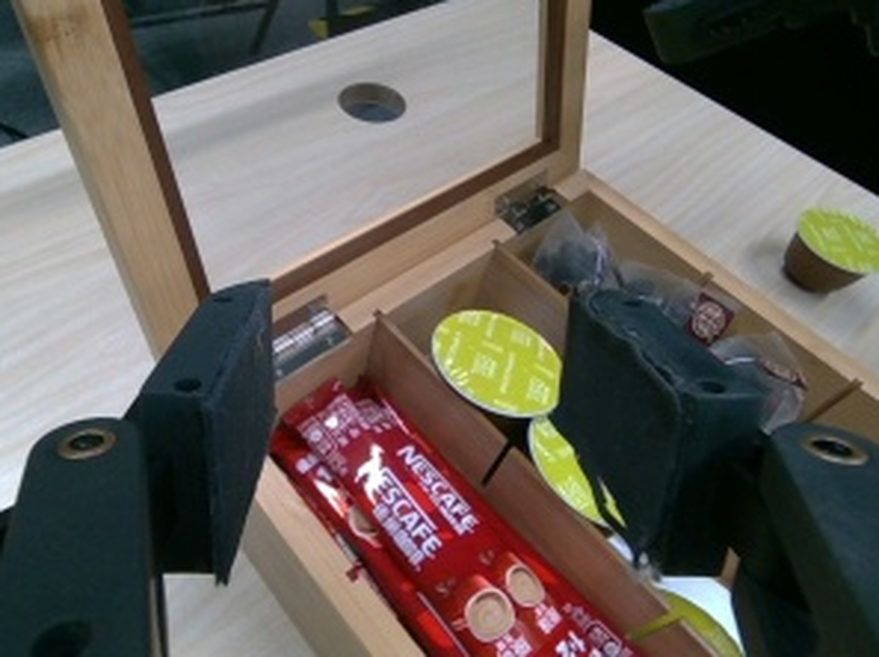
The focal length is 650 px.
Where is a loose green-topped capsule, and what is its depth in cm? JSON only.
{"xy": [830, 247], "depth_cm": 37.1}
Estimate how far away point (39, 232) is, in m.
0.35
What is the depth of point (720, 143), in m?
0.49
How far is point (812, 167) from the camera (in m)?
0.48
